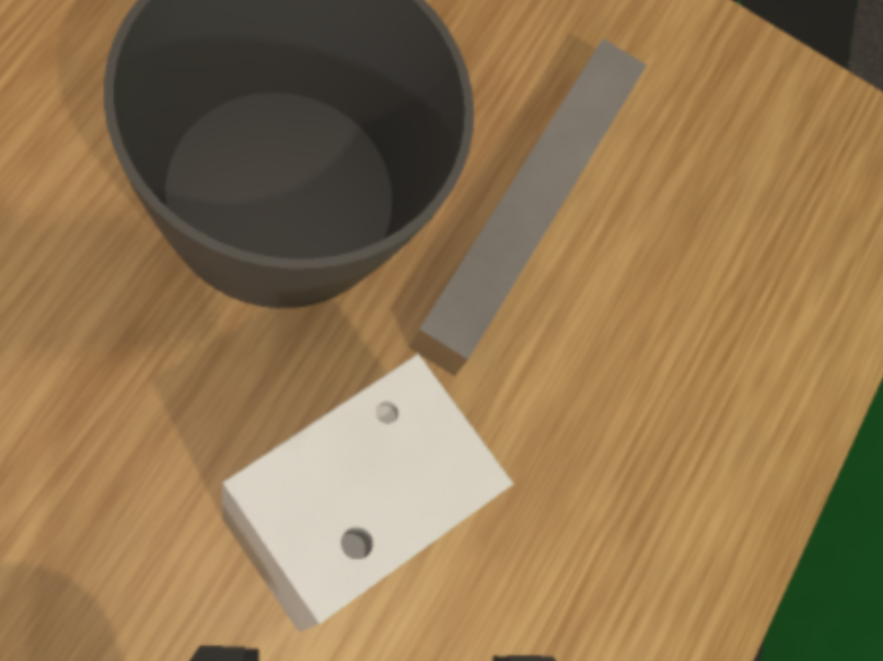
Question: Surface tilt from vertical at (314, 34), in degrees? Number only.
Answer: 11

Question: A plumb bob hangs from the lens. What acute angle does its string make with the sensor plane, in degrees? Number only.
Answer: 67

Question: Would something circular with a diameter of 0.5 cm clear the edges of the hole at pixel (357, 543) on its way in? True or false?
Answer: true

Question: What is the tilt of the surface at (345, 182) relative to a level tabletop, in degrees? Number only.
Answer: 0

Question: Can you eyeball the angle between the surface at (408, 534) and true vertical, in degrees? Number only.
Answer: 90

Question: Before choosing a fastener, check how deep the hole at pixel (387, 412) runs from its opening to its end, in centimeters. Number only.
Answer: 0.5

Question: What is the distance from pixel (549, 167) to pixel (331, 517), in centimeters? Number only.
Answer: 18.3

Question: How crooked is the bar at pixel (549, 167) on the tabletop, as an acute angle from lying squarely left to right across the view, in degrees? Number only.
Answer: 60

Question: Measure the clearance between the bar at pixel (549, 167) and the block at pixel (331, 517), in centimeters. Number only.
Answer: 2.9

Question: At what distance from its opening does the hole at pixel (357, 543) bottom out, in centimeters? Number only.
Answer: 1.6

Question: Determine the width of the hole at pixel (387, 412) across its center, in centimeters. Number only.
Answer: 0.7

